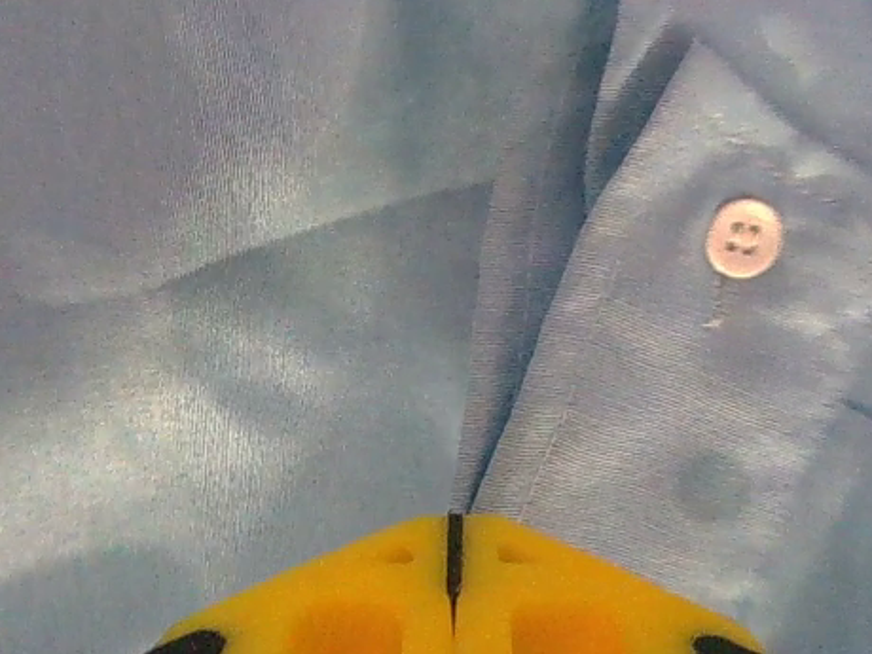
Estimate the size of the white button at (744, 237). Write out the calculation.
Real size ≈ 1.5 cm
Edge pixels: (744, 199), (744, 279)
Size in pixels = 279 − 199 = 80 px
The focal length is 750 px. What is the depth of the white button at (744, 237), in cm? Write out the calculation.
Depth = focal length × real size / size in pixels = 750 × 1.5 / 80 = 14.1 cm
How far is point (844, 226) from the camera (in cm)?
14.0
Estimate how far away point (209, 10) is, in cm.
13.3
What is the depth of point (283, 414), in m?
0.143
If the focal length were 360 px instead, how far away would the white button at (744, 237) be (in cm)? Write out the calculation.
Depth = focal length × real size / size in pixels = 360 × 1.5 / 80 = 6.8 cm
